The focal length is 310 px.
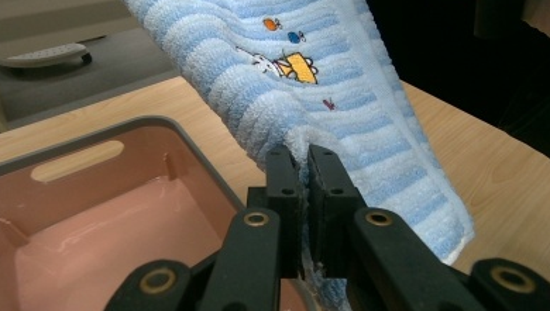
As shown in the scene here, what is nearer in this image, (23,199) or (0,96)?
(23,199)

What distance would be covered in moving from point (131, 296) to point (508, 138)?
54.8 cm

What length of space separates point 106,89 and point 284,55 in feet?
5.253

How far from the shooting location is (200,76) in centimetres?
11.9

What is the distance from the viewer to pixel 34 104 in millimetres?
1381

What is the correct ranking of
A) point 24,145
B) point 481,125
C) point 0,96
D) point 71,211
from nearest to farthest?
point 71,211 < point 24,145 < point 481,125 < point 0,96

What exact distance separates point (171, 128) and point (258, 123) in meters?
0.227

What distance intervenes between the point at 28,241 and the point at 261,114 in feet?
1.050

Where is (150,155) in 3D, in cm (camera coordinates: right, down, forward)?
(-14.0, 0.0, 33.8)

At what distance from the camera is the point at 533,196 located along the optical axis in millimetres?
375

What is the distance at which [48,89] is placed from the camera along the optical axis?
1.470 meters

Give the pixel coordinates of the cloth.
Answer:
[334, 90]

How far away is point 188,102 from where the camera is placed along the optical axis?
1.593 feet

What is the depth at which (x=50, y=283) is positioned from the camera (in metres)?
0.271

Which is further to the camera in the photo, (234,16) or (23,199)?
(23,199)

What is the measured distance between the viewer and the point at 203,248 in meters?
0.304

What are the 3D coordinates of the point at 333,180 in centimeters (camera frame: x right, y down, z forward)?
(1.6, 0.7, 8.4)

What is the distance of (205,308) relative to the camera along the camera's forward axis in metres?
0.047
